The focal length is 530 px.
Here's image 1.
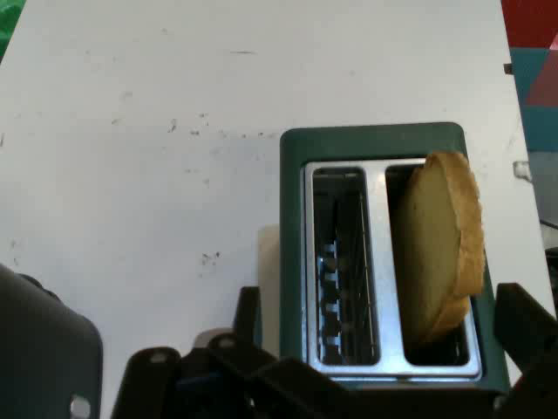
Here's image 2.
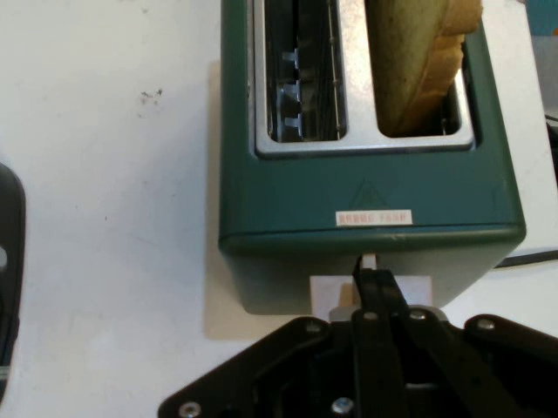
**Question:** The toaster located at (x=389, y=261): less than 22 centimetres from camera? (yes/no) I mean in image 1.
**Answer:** no

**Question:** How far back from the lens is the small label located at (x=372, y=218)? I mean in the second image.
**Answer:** ~21.3 centimetres

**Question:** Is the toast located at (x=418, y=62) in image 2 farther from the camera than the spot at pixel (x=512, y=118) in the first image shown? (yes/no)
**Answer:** no

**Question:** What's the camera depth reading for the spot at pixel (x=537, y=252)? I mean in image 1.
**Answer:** ~48.2 centimetres

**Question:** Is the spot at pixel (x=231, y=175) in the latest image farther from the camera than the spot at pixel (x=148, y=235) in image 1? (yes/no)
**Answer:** no

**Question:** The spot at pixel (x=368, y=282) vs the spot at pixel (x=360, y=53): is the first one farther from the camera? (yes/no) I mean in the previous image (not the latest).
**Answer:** no

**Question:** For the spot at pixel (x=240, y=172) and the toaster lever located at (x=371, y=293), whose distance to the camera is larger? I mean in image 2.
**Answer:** the spot at pixel (x=240, y=172)

